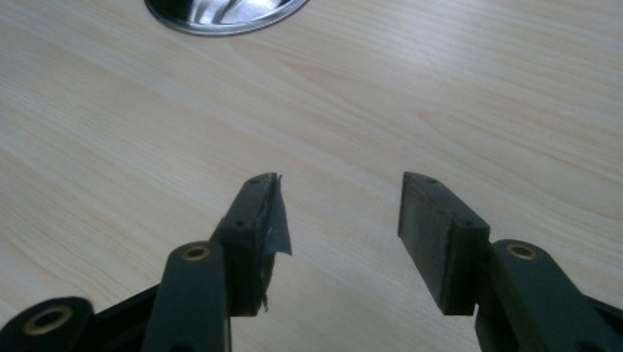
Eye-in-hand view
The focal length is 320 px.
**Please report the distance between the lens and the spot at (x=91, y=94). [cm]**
21.9 centimeters.

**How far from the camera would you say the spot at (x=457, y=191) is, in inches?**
7.1 inches.

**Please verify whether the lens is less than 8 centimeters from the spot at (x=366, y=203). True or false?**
False.

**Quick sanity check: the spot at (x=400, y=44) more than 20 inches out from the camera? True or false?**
False.

